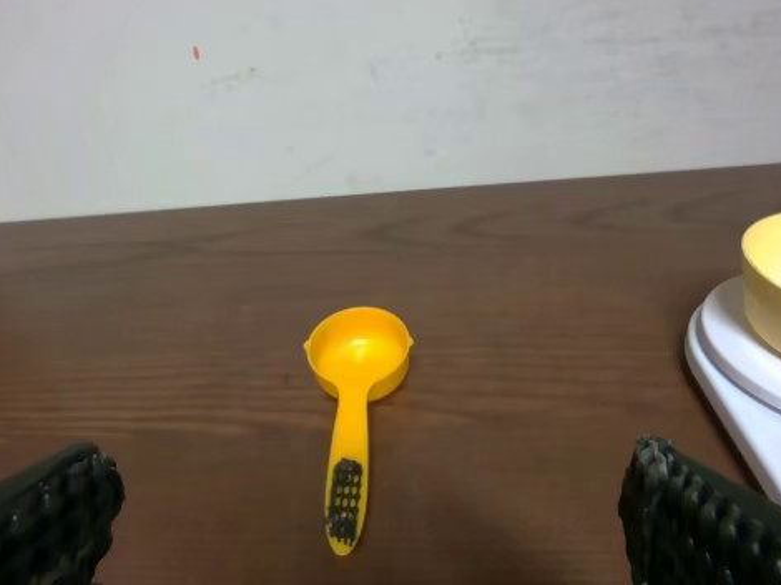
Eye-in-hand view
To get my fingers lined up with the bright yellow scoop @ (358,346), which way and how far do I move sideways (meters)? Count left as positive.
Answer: 0.011
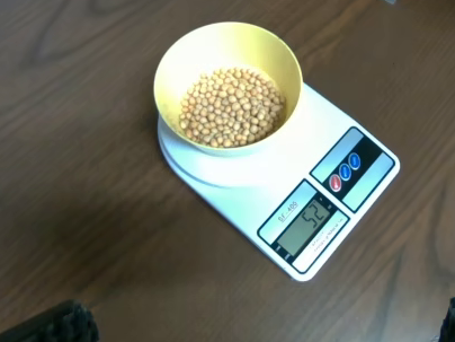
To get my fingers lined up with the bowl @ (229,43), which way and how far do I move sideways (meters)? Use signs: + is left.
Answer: 0.037
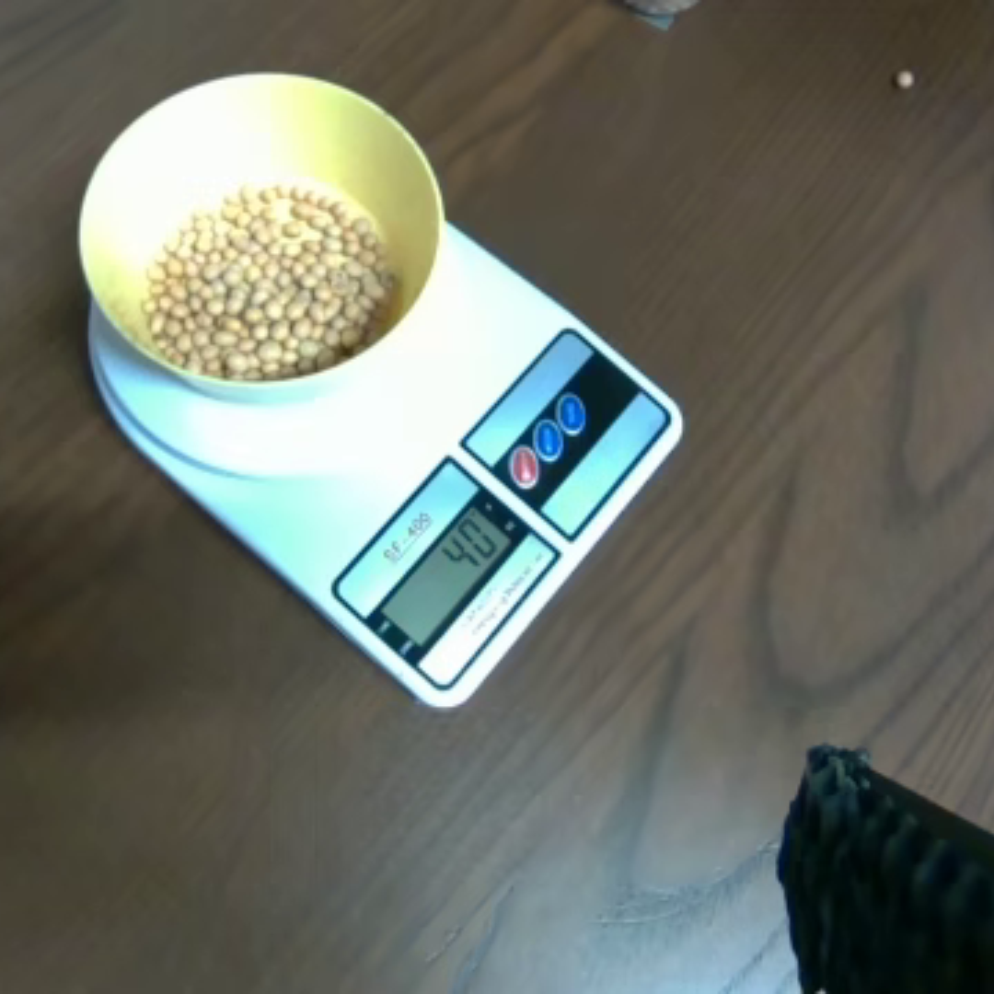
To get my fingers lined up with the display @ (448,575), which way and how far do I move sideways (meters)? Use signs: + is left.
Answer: -0.030
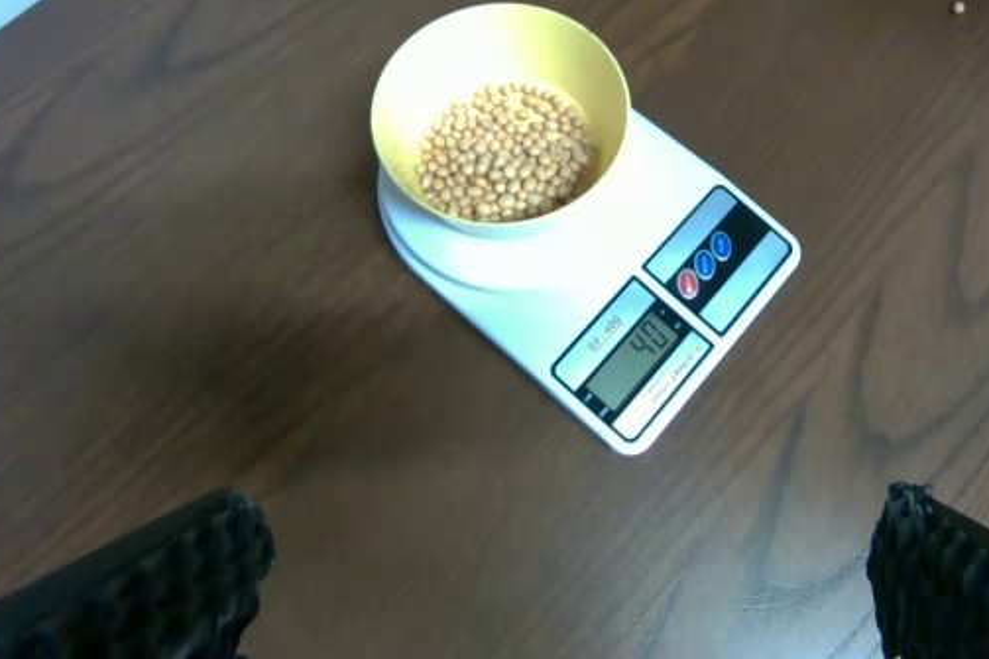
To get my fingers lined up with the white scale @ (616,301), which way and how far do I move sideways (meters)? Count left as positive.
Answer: -0.022
